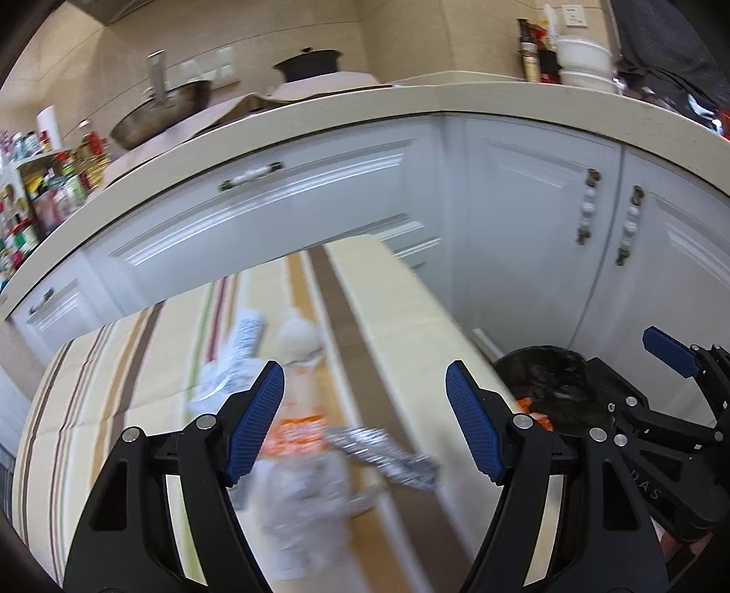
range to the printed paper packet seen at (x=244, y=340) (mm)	247
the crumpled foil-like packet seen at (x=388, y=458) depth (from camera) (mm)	148
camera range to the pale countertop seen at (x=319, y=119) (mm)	415
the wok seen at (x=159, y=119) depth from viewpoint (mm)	419
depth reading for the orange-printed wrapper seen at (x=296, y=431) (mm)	176
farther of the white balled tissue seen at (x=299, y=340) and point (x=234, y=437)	white balled tissue seen at (x=299, y=340)
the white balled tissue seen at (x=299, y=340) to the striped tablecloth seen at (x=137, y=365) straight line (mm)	256
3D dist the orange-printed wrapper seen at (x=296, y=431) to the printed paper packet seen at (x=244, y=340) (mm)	111
